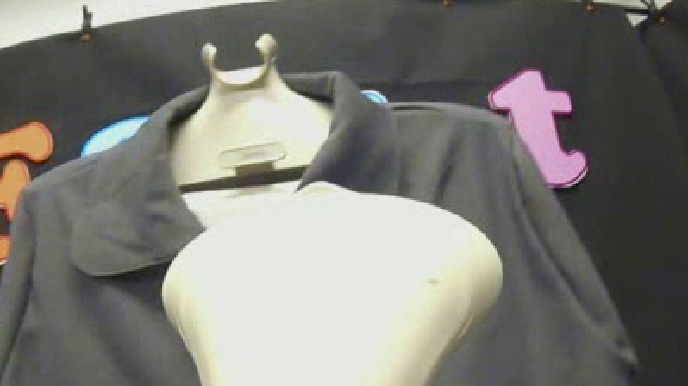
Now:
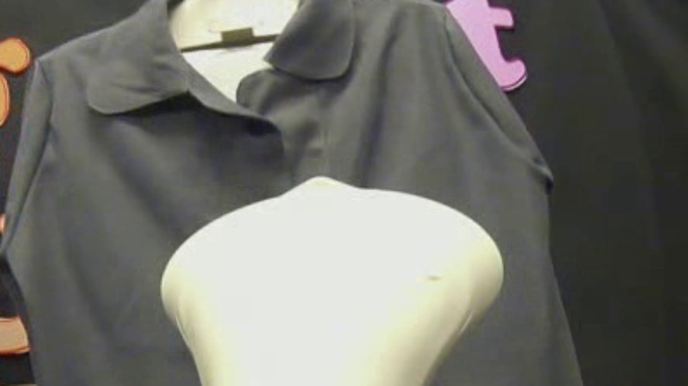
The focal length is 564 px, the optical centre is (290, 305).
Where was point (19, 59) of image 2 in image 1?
[42, 147]
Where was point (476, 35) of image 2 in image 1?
[533, 128]
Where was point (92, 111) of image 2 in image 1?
[77, 269]
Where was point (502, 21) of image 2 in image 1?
[560, 106]
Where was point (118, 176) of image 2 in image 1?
[104, 349]
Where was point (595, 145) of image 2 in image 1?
[658, 242]
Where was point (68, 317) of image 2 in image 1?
out of view
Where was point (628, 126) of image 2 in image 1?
out of view
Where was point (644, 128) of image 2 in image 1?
out of view
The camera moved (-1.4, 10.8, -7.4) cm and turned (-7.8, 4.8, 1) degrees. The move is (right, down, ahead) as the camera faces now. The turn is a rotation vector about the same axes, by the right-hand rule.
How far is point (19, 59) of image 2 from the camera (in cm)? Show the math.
In image 1: (42, 147)
Lens distortion: too large to triangulate
Depth by eye ≈ 101.8 cm
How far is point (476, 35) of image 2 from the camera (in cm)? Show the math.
In image 1: (533, 128)
Lens distortion: too large to triangulate
Depth by eye ≈ 102.1 cm
